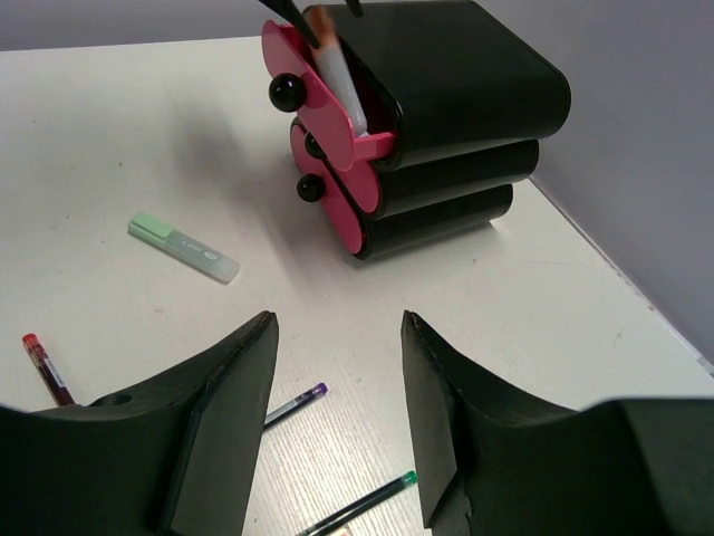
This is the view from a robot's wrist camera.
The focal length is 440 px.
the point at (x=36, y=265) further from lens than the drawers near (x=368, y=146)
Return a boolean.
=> True
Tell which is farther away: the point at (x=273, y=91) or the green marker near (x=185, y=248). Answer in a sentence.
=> Looking at the point at (x=273, y=91) and the green marker near (x=185, y=248), the one further back is the green marker near (x=185, y=248).
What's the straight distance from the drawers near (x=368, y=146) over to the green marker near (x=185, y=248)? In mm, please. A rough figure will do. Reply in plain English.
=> Straight-line distance, the drawers near (x=368, y=146) to the green marker near (x=185, y=248): 208 mm.
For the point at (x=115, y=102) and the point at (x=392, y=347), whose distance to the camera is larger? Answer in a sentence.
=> Of the two, the point at (x=115, y=102) and the point at (x=392, y=347), the farther is the point at (x=115, y=102).
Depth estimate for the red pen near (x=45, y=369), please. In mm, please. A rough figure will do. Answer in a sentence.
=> Measured from the camera, the red pen near (x=45, y=369) is 337 mm away.
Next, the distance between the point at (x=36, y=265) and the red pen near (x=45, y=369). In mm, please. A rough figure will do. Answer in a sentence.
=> The real-world distance between the point at (x=36, y=265) and the red pen near (x=45, y=369) is approximately 111 mm.
